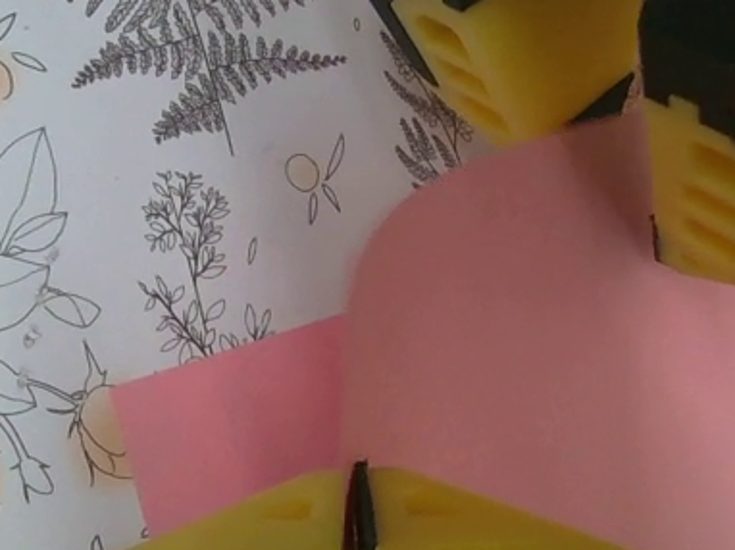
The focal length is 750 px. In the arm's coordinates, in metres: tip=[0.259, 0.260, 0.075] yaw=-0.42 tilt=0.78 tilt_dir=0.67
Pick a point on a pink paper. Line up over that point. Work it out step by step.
Pink paper: at (218, 429)
Going straight down, the gripper lands at: (226, 467)
Error right in the picture ≈ -0.001 m
Error up in the picture ≈ 0.008 m
Picture right, in the arm's axes = (cos(yaw), sin(yaw)) = (cos(-0.42), sin(-0.42)) = (0.913, -0.408)
Picture up, in the arm's axes = (-sin(yaw), cos(yaw)) = (0.408, 0.913)
Move = error right * picture right + error up * picture up = -0.001 * (0.913, -0.408) + 0.008 * (0.408, 0.913) = (0.002, 0.008) m
New position = tip + move = (0.259, 0.260) + (0.002, 0.008) = (0.261, 0.268) m
Length of the move = sqrt(0.002^2 + 0.008^2) = 0.008 m
Lined up before the move (within 0.02 m)? 0.008 < 0.02, so yes
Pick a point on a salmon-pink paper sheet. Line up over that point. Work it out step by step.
Salmon-pink paper sheet: at (533, 366)
Going straight down, the gripper lands at: (226, 467)
Error right in the picture ≈ 0.048 m
Error up in the picture ≈ 0.018 m
Picture right, in the arm's axes = (cos(yaw), sin(yaw)) = (cos(-0.42), sin(-0.42)) = (0.913, -0.408)
Picture up, in the arm's axes = (-sin(yaw), cos(yaw)) = (0.408, 0.913)
Move = error right * picture right + error up * picture up = 0.048 * (0.913, -0.408) + 0.018 * (0.408, 0.913) = (0.051, -0.003) m
New position = tip + move = (0.259, 0.260) + (0.051, -0.003) = (0.310, 0.257) m
Length of the move = sqrt(0.051^2 + (-0.003)^2) = 0.051 m
Lined up before the move (within 0.02 m)? 0.051 >= 0.02, so no
